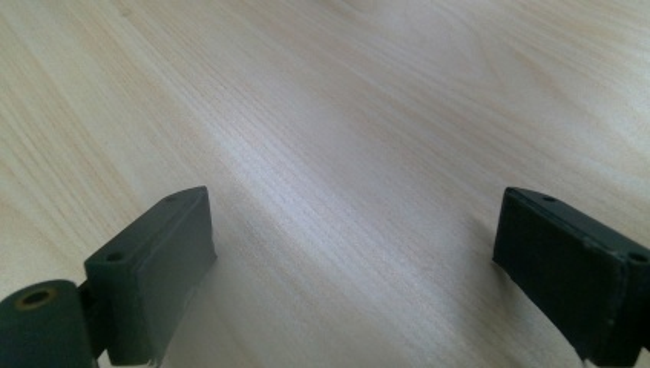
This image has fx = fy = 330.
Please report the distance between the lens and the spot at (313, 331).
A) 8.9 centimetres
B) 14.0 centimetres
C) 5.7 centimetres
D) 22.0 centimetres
A)
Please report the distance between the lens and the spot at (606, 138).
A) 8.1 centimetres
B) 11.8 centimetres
B)
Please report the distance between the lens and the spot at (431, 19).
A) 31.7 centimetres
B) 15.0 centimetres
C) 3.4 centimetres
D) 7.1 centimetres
B)
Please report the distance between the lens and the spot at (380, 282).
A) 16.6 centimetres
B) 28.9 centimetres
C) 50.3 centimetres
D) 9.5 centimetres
D)
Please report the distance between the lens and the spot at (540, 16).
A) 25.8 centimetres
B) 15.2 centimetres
B)
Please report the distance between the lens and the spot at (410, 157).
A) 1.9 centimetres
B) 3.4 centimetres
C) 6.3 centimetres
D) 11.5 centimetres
D)
